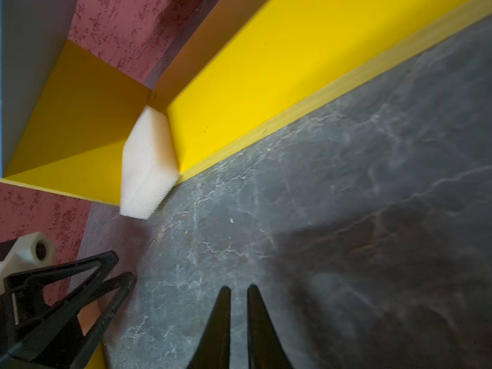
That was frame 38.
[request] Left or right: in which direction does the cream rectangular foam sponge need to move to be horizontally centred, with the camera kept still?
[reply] right
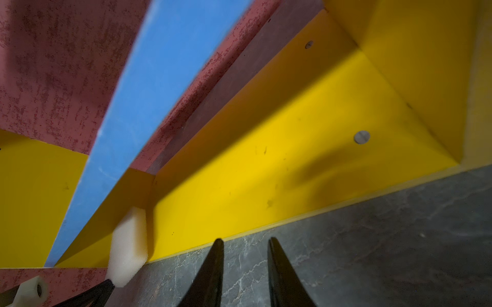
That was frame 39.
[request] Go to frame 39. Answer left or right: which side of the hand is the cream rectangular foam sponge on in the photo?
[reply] left
